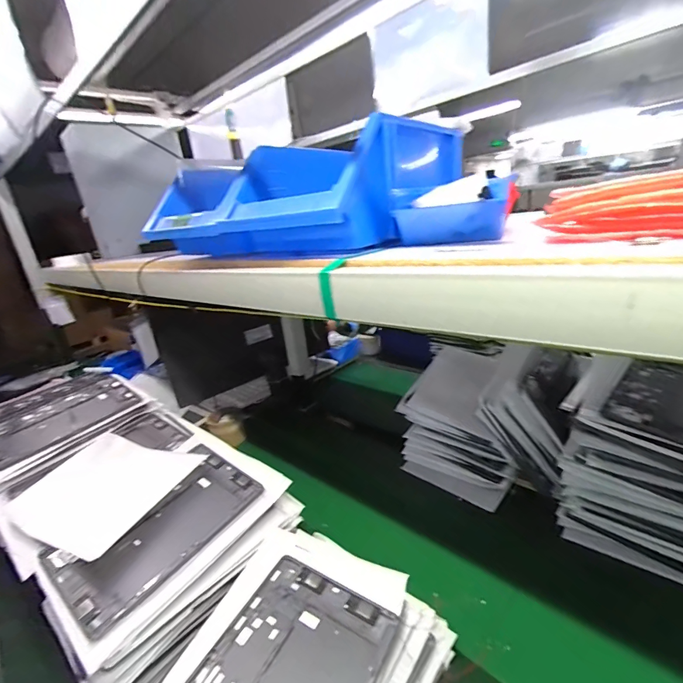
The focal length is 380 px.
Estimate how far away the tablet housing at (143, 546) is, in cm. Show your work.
Edges: (64, 603), (249, 476)
Actual size ≈ 31.7 cm
Size in the image = sqrt((249 - 64)^2 + (603 - 476)^2) = 224 px
Depth = focal length * actual size / size in the image = 380 * 31.7 / 224 = 53.8 cm
